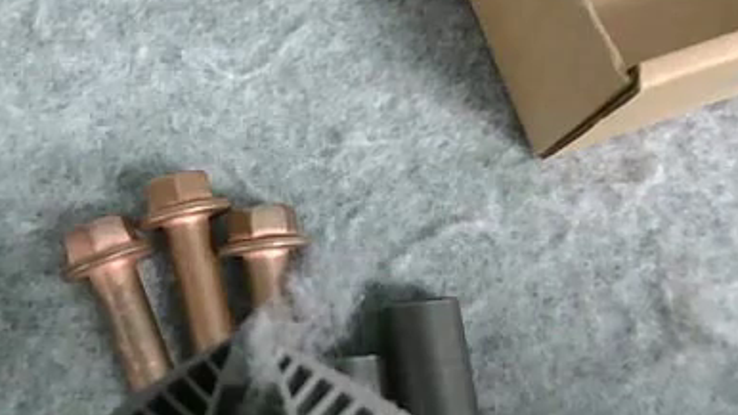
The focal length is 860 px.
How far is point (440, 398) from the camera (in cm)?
17.6
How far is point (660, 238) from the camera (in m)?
0.20
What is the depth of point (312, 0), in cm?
20.8
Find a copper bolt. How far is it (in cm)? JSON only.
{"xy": [262, 232], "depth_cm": 18.2}
